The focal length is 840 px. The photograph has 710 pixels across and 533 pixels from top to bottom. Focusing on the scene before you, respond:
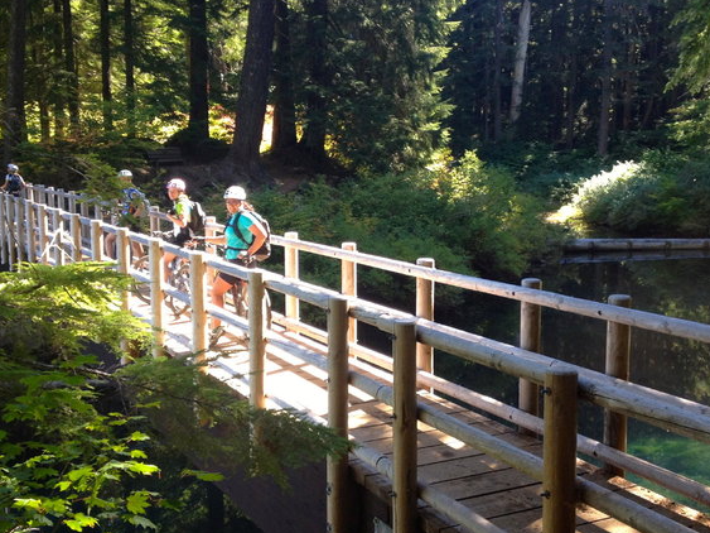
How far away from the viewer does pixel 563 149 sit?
42.5 meters

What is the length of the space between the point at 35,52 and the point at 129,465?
25.2 m

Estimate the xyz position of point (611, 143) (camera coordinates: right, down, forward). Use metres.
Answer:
(12.57, -6.03, 41.31)

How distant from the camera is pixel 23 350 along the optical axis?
3633 millimetres

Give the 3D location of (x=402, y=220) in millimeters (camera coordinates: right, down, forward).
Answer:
(1255, -1199, 22051)

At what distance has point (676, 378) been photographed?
1453cm

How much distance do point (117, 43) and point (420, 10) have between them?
31.2 ft

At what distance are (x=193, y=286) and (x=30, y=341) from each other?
304 cm

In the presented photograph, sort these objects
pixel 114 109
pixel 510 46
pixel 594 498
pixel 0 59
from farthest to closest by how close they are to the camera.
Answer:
pixel 510 46
pixel 0 59
pixel 114 109
pixel 594 498

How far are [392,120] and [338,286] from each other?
8.77 m

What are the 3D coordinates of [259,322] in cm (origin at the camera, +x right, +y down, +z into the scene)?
(-63, 37, 559)

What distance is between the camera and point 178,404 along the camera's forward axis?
3.86 m

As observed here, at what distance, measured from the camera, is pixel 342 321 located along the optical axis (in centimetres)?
456

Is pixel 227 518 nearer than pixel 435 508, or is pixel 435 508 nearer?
pixel 435 508

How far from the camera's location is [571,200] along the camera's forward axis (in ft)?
108

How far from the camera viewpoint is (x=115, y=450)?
4423 millimetres

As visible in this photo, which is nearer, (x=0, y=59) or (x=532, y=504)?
(x=532, y=504)

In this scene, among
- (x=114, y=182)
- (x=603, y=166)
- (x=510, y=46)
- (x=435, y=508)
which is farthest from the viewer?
(x=510, y=46)

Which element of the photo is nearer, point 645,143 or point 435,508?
point 435,508

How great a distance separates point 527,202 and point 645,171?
689cm

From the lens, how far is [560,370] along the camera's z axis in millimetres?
3067

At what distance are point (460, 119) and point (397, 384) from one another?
38.7 meters

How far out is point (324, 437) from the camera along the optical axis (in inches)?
155
